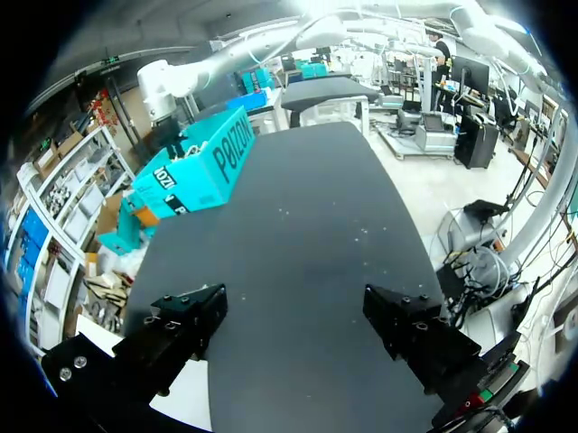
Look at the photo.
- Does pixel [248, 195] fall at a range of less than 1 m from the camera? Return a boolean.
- True
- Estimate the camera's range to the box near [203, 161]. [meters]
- 0.374 m.
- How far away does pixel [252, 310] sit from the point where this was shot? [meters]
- 0.276 m.
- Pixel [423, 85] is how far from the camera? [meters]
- 1.296 m.
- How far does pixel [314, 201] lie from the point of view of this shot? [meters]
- 0.405 m.
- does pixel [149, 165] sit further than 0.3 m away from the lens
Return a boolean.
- True
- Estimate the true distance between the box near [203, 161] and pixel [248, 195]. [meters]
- 0.146 m.
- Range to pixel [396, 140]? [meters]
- 1.721 m.
